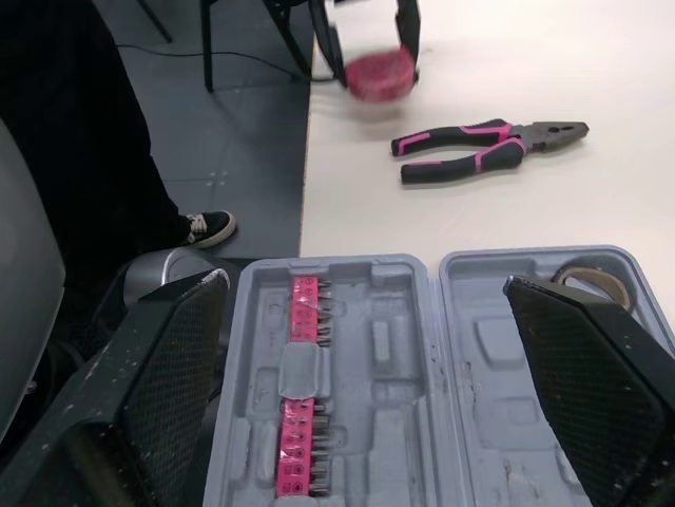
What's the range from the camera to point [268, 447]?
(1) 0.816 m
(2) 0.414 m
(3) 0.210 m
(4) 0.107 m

(3)

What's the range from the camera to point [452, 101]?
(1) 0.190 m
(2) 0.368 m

(2)

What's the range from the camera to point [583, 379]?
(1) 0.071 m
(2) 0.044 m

(1)

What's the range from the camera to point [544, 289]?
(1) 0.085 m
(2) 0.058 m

(1)

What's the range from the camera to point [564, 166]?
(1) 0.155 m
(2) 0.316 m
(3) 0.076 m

(2)

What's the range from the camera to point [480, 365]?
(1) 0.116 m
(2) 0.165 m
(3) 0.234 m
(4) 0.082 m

(3)

